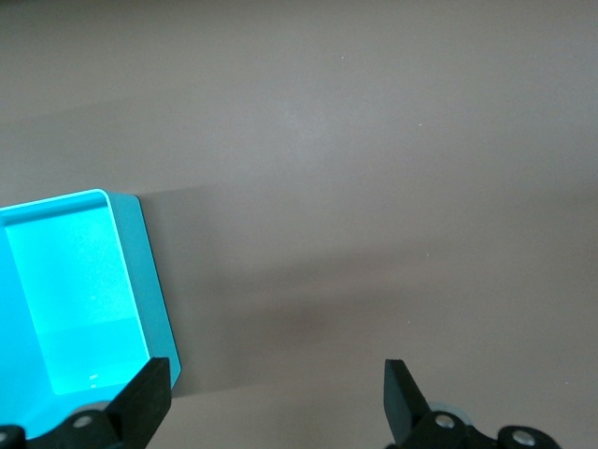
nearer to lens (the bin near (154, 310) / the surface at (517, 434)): the surface at (517, 434)
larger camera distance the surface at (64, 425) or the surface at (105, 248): the surface at (105, 248)
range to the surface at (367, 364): 587 mm
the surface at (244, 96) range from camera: 537 mm
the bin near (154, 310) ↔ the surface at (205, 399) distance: 186 mm
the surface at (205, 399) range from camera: 601 mm
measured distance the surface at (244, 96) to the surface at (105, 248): 322 mm
